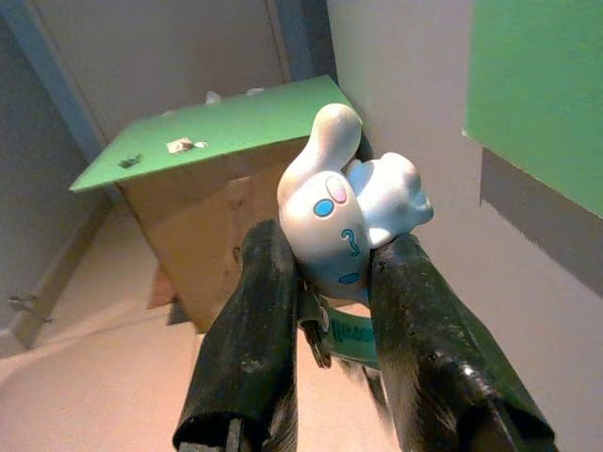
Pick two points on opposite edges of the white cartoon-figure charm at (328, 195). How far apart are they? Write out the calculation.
Actual span: about 2.9 cm
Edges: (289, 165), (388, 240)
Span in pixels = sqrt((388 - 289)^2 + (240 - 165)^2) = 124 px
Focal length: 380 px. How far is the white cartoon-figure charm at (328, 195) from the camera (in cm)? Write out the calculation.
Depth = focal length * actual span / span in pixels = 380 * 2.9 / 124 = 8.9 cm
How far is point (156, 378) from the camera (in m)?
0.908
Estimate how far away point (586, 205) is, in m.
0.221
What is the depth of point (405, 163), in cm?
9.4
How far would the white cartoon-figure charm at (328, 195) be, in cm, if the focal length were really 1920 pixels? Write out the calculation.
Depth = focal length * actual span / span in pixels = 1920 * 2.9 / 124 = 44.9 cm
